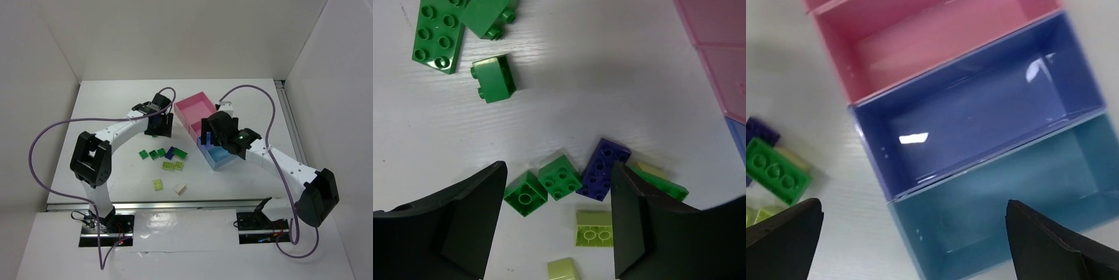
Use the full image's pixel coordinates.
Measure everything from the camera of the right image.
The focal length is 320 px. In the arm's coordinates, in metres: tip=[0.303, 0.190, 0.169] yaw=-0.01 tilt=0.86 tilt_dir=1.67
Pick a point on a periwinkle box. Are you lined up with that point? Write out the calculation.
Periwinkle box: at (983, 103)
Going straight down, the gripper lands at: (931, 190)
Offset right in the image ≈ 0.040 m
Offset up in the image ≈ 0.074 m
Image right, in the arm's axes = (cos(yaw), sin(yaw)) = (cos(-0.01), sin(-0.01)) = (1.000, -0.010)
Image up, in the arm's axes = (-sin(yaw), cos(yaw)) = (0.010, 1.000)
Move = offset right * image right + offset up * image up = 0.040 * (1.000, -0.010) + 0.074 * (0.010, 1.000) = (0.041, 0.074) m
Goal = tip + move = (0.303, 0.190) + (0.041, 0.074) = (0.344, 0.264) m
Length of the move = sqrt(0.041^2 + 0.074^2) = 0.085 m
Lined up (within 0.02 m)? 0.085 >= 0.02, so no
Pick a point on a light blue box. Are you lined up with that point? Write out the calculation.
Light blue box: at (1024, 193)
Going straight down, the gripper lands at: (931, 190)
Offset right in the image ≈ 0.078 m
Offset up in the image ≈ -0.007 m
Image right, in the arm's axes = (cos(yaw), sin(yaw)) = (cos(-0.01), sin(-0.01)) = (1.000, -0.010)
Image up, in the arm's axes = (-sin(yaw), cos(yaw)) = (0.010, 1.000)
Move = offset right * image right + offset up * image up = 0.078 * (1.000, -0.010) + (-0.007) * (0.010, 1.000) = (0.078, -0.008) m
Goal = tip + move = (0.303, 0.190) + (0.078, -0.008) = (0.381, 0.182) m
Length of the move = sqrt(0.078^2 + (-0.008)^2) = 0.078 m
Lined up (within 0.02 m)? 0.078 >= 0.02, so no
